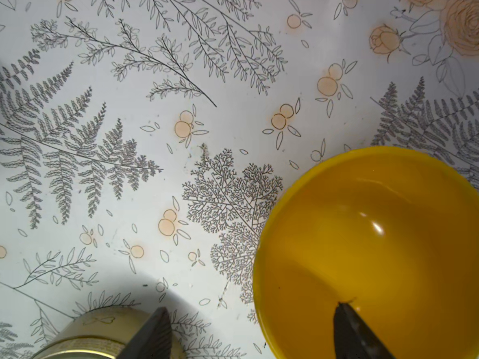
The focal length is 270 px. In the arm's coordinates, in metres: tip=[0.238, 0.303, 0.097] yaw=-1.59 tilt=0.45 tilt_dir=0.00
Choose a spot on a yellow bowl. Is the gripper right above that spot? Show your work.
Yellow bowl: at (378, 269)
Spot straight below the gripper: (251, 287)
Offset right in the picture ≈ 0.078 m
Offset up in the picture ≈ -0.009 m (measured parallel to the ground, though from here the point appears above the landing spot)
Picture right, in the arm's axes = (cos(yaw), sin(yaw)) = (cos(-1.59), sin(-1.59)) = (-0.019, -1.000)
Picture up, in the arm's axes = (-sin(yaw), cos(yaw)) = (1.000, -0.019)
Move = offset right × picture right + offset up × picture up = 0.078 × (-0.019, -1.000) + (-0.009) × (1.000, -0.019) = (-0.010, -0.078) m
Target = tip + move = (0.238, 0.303) + (-0.010, -0.078) = (0.228, 0.225) m
Length of the move = √((-0.010)² + (-0.078)²) = 0.079 m
Lined up (within 0.02 m)? 0.079 ≥ 0.02, so no
